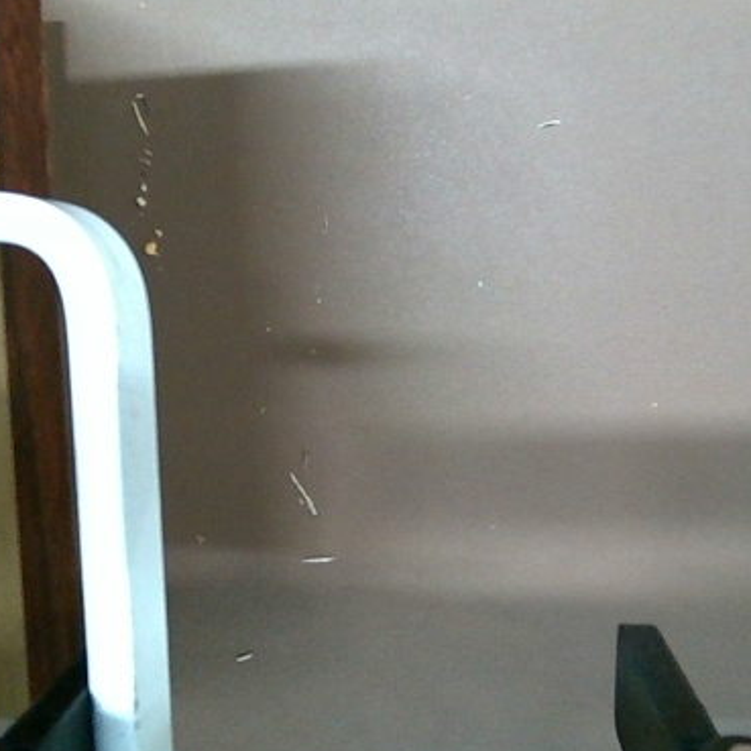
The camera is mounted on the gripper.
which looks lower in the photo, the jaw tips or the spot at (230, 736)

the spot at (230, 736)

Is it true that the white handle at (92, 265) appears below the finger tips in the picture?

no

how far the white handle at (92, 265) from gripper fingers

97 mm

